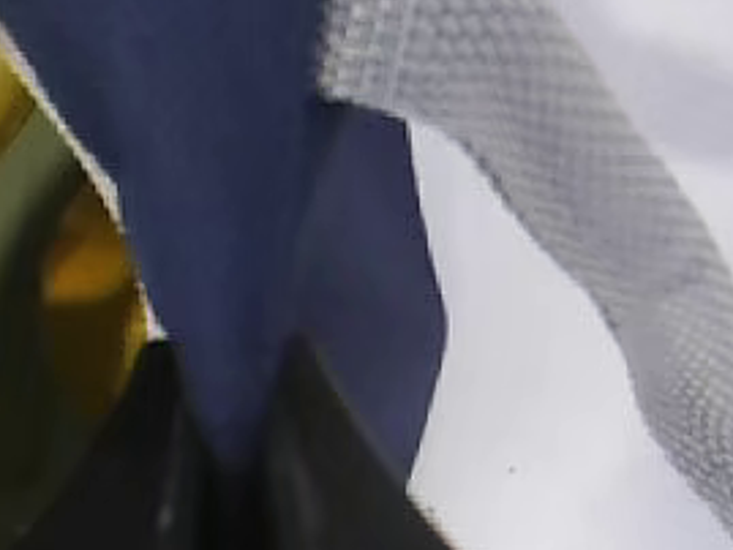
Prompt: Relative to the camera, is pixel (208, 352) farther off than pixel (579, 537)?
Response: No.

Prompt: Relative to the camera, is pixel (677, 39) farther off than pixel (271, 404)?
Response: Yes.

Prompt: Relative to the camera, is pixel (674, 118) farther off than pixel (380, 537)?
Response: Yes.

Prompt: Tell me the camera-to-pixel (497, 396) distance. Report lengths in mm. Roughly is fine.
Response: 322

